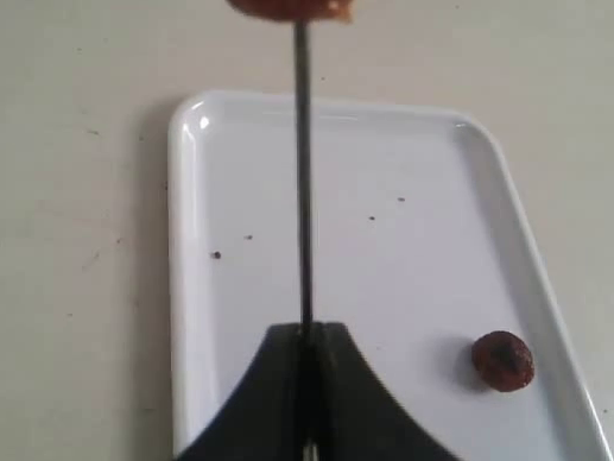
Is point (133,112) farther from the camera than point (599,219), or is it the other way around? point (599,219)
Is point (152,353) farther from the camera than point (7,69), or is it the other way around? point (7,69)
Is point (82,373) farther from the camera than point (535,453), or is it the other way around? point (535,453)
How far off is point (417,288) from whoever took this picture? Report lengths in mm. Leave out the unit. 296
